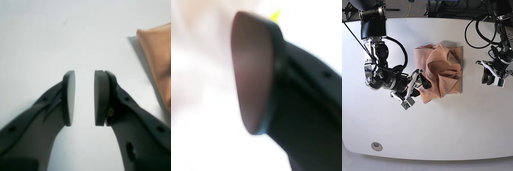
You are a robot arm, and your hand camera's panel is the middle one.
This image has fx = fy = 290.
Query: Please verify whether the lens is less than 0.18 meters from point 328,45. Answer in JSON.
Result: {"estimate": false}
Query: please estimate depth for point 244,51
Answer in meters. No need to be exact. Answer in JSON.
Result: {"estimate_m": 0.10}
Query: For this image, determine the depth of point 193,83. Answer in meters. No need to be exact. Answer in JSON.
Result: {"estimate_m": 0.24}
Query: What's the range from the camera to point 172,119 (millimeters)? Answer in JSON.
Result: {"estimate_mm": 236}
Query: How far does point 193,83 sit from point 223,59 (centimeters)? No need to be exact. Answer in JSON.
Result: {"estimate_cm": 3}
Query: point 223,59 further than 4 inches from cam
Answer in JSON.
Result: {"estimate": true}
